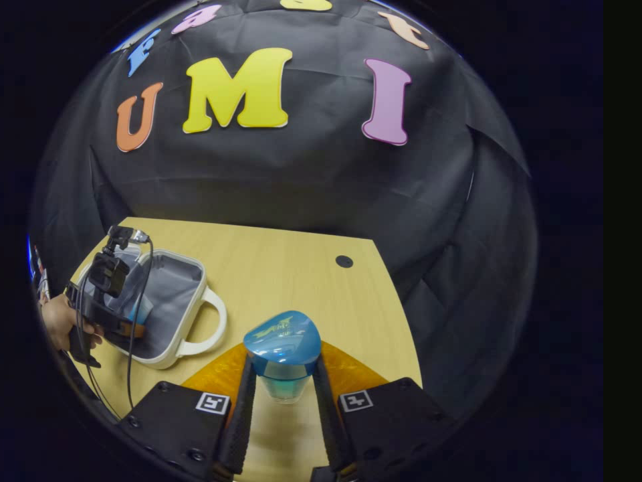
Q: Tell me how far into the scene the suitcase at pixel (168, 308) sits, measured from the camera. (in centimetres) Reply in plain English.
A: 34.2 cm, roughly.
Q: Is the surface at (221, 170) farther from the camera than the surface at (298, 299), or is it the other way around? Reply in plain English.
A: The surface at (221, 170), it's more distant.
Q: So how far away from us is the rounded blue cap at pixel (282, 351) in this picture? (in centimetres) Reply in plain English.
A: 9.4 cm, roughly.
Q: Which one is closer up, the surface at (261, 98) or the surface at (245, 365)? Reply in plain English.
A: Closer: the surface at (245, 365)
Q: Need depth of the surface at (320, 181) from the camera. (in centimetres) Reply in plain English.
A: Approximately 61.1 cm.
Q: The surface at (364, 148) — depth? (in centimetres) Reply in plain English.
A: It's 55.1 cm away.
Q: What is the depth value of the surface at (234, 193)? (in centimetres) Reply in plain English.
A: About 61.8 cm from the camera.
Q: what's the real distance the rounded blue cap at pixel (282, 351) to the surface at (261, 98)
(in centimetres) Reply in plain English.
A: Estimated: 63.7 cm.
